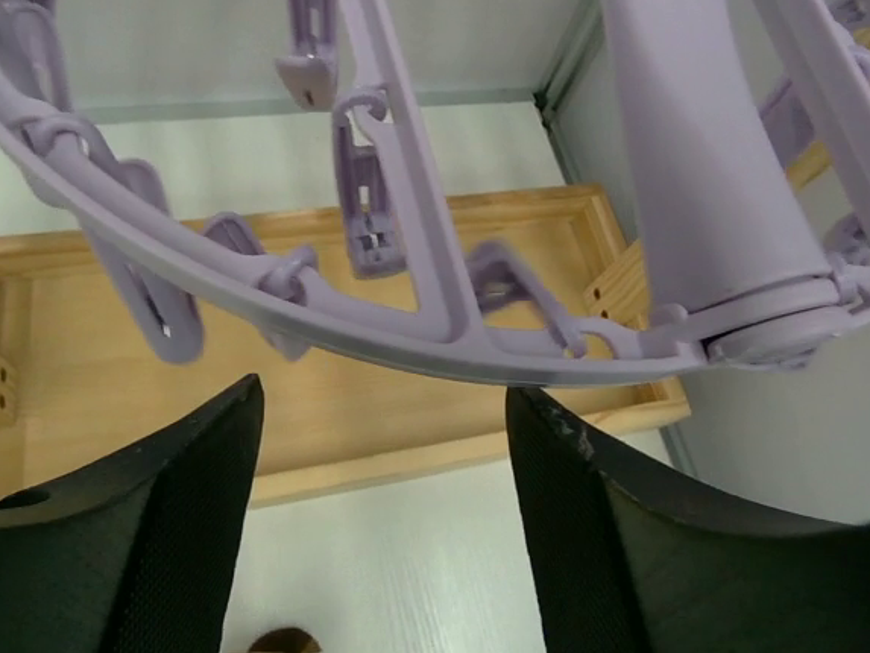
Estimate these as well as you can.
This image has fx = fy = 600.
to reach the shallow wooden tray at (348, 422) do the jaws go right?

no

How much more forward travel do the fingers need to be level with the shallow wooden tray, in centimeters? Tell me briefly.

Around 16.4 cm forward.

